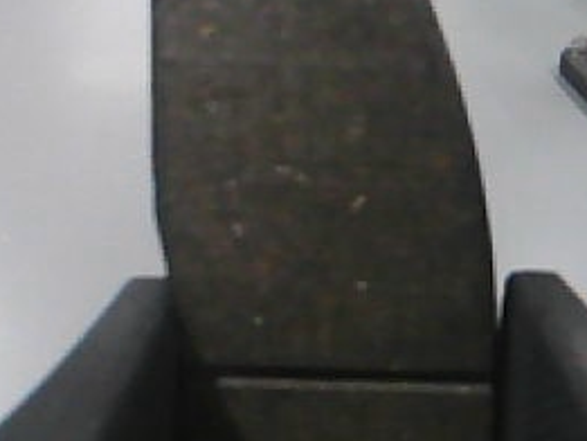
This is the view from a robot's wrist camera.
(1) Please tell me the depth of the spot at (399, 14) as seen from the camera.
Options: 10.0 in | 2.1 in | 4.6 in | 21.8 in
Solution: 4.6 in
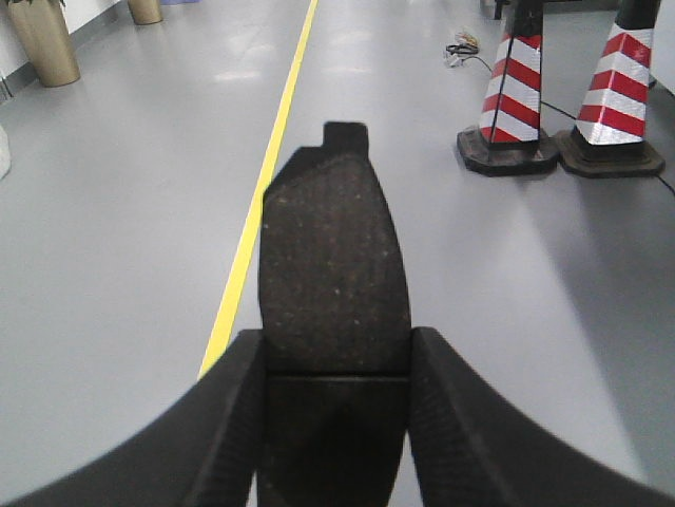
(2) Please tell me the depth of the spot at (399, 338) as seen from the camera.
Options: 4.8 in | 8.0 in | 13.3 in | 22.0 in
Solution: 4.8 in
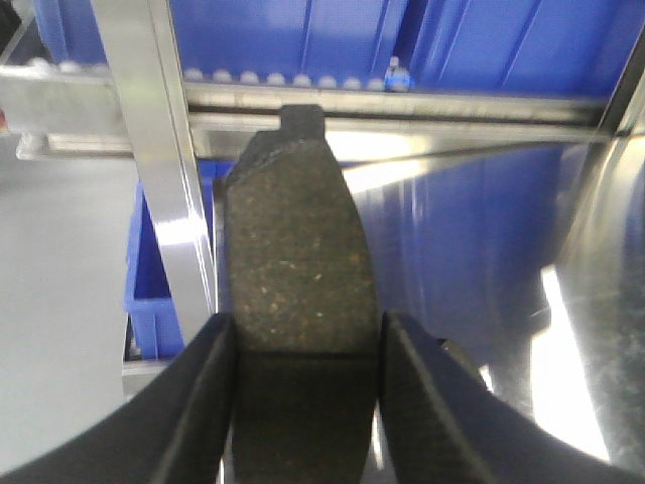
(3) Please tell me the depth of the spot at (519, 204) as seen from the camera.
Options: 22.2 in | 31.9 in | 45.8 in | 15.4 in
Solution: 22.2 in
